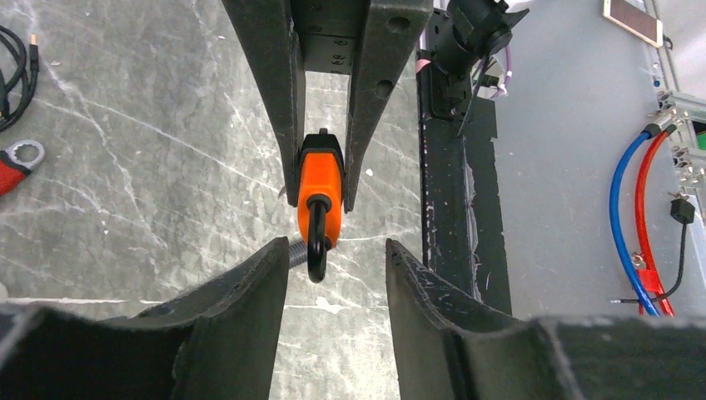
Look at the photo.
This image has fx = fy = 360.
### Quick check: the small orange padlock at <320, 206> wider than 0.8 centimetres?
Yes.

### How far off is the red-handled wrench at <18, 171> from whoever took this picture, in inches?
14.0 inches.

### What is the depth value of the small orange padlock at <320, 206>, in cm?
15.7 centimetres.

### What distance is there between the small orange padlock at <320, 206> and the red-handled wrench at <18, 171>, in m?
0.377 metres.

